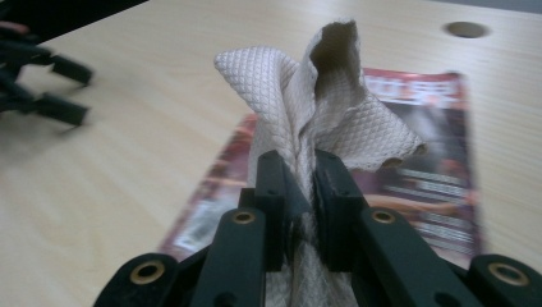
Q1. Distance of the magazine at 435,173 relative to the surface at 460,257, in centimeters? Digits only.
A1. 6.2

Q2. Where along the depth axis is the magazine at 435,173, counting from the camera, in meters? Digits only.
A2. 0.196

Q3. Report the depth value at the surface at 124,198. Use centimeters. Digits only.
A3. 21.2

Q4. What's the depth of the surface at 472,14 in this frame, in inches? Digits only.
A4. 14.8

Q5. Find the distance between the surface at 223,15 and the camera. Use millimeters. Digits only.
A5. 461

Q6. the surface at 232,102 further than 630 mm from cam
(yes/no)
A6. no

